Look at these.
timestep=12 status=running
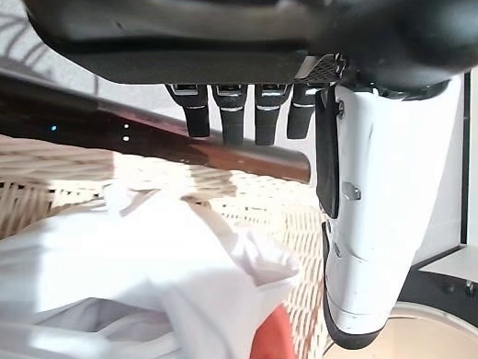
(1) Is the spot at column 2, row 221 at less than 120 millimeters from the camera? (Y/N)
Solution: N
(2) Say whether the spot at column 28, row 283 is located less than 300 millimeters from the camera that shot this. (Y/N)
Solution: Y
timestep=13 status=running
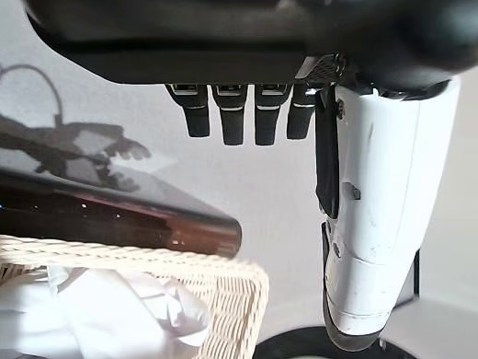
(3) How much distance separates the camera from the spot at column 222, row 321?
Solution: Close to 355 millimeters.
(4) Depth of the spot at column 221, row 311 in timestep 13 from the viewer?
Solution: 359 millimeters, roughly.
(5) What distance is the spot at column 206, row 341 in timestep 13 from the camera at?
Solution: Roughly 364 millimeters.
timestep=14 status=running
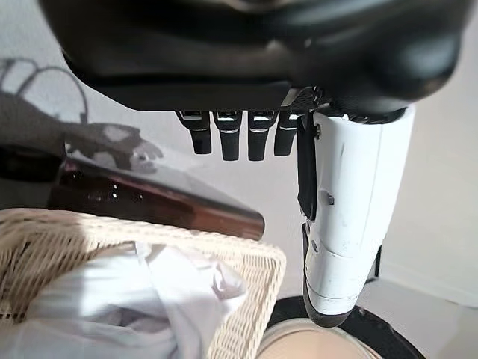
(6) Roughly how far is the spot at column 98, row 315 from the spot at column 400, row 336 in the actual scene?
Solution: ~505 millimeters
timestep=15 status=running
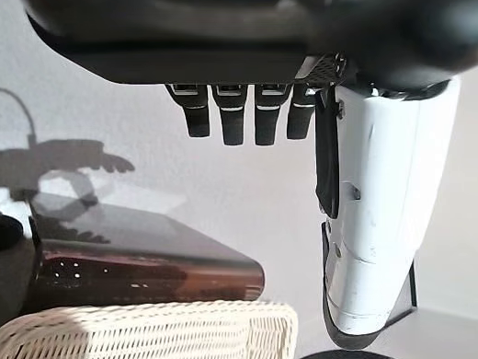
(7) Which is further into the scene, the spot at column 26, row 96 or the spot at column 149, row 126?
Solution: The spot at column 149, row 126 is the more distant one.
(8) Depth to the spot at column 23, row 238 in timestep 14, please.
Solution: 198 millimeters.
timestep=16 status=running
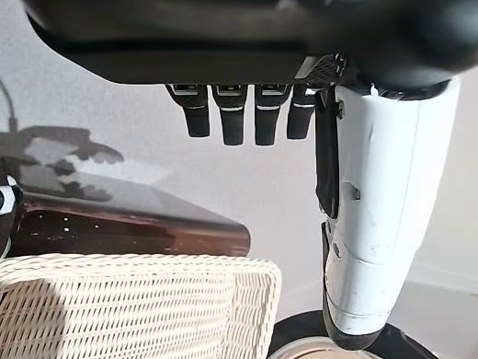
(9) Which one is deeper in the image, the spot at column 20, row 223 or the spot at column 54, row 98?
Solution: The spot at column 54, row 98 is the more distant one.
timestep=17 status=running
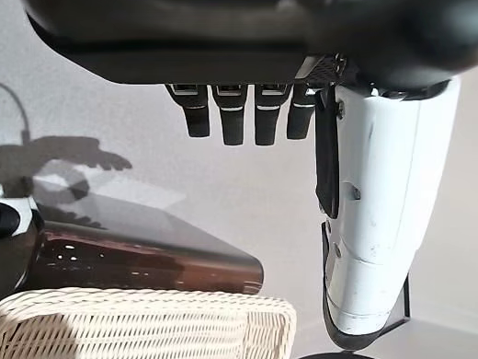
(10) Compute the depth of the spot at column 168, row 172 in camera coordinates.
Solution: Around 718 millimeters.
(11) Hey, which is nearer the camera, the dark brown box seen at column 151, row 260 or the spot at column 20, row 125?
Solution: The dark brown box seen at column 151, row 260 is closest.
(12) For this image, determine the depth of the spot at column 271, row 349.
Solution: Roughly 386 millimeters.
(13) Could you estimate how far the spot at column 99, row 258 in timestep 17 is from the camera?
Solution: Close to 283 millimeters.
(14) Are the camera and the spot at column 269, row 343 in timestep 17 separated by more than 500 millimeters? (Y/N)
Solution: N
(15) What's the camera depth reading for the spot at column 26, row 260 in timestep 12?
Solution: Estimated at 152 millimeters.
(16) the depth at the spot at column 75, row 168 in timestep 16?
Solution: 617 millimeters.
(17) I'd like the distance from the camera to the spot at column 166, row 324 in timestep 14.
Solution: Depth: 210 millimeters.
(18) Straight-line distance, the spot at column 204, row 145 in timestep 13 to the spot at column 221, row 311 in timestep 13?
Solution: It's about 452 millimeters.
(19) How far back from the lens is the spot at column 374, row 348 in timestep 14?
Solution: The depth is 433 millimeters.
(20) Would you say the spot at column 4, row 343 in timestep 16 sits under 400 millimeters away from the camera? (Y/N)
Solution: Y
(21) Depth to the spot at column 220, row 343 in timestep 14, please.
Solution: Approximately 361 millimeters.
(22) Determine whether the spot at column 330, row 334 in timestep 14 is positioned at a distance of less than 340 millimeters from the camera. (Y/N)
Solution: N
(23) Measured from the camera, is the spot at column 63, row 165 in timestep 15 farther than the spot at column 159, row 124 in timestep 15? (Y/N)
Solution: N
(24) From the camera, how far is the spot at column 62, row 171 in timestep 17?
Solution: I'd estimate 588 millimeters.
